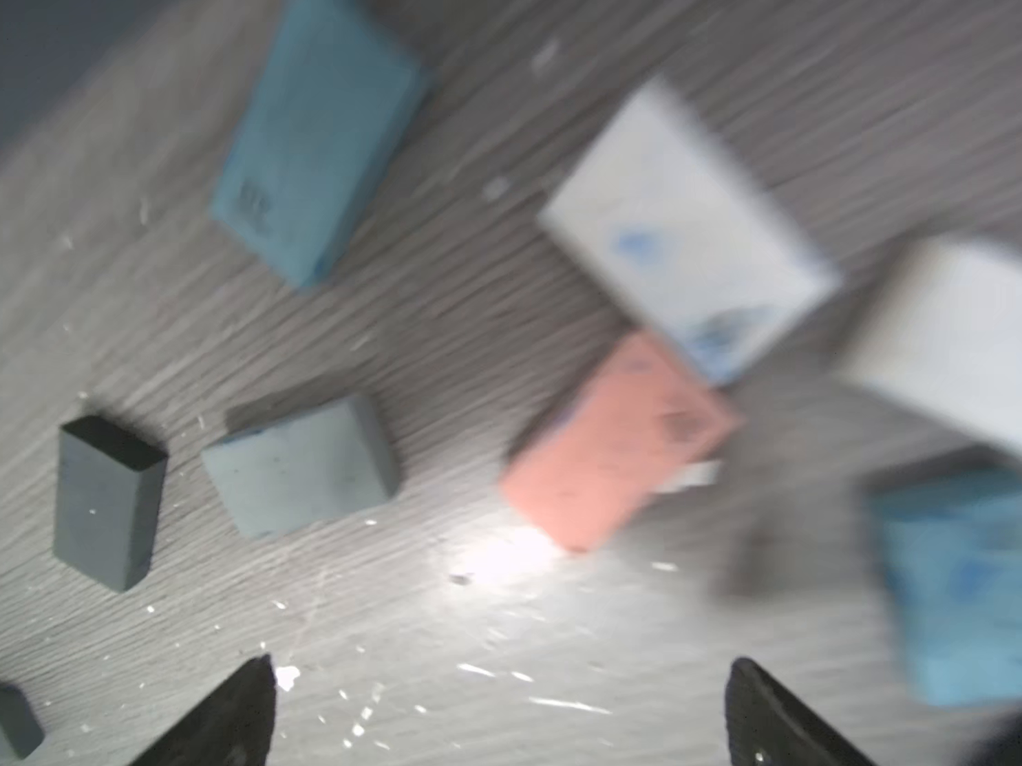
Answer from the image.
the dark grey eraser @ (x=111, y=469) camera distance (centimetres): 12.3
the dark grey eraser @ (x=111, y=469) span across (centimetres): 2.8
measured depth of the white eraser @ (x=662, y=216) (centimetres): 7.6
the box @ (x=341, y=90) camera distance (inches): 3.1
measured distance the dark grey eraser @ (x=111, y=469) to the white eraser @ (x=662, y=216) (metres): 0.145
